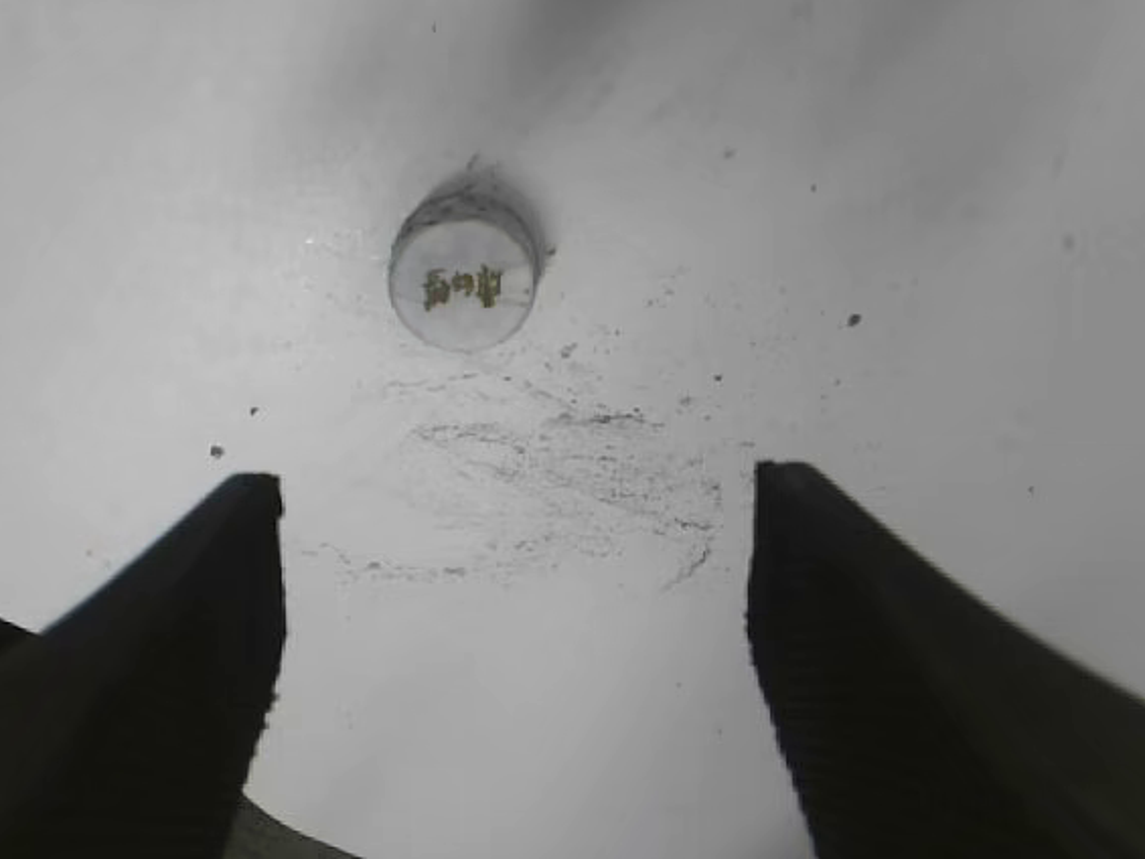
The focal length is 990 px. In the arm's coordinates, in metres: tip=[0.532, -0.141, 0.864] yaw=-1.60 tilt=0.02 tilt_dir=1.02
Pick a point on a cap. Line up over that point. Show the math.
Cap: at (465, 282)
Where the gripper would land: (524, 302)
Offset right in the picture ~ -0.011 m
Offset up in the picture ~ 0.004 m
Picture right, in the arm's axes = (cos(yaw), sin(yaw)) = (cos(-1.60), sin(-1.60)) = (-0.029, -1.000)
Picture up, in the arm's axes = (-sin(yaw), cos(yaw)) = (1.000, -0.029)
Move = offset right * picture right + offset up * picture up = -0.011 * (-0.029, -1.000) + 0.004 * (1.000, -0.029) = (0.004, 0.011) m
Target = tip + move = (0.532, -0.141) + (0.004, 0.011) = (0.536, -0.130) m
Distance to move = sqrt(0.004**2 + 0.011**2) = 0.012 m
Already lined up (within 0.02 m)? 0.012 < 0.02, so yes
